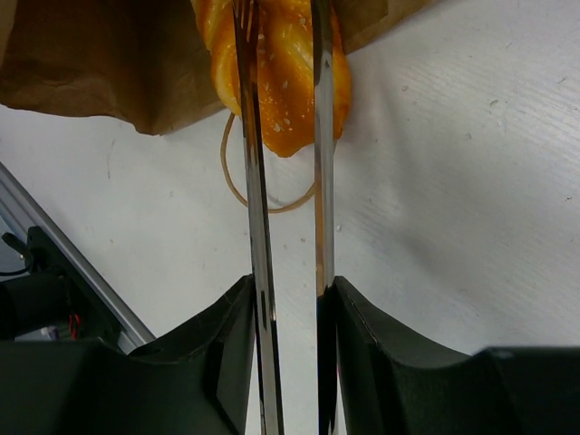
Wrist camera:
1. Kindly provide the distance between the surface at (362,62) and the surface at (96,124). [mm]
approximately 286 mm
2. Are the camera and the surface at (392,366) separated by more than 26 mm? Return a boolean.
true
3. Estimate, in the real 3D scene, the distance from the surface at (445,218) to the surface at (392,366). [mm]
approximately 147 mm
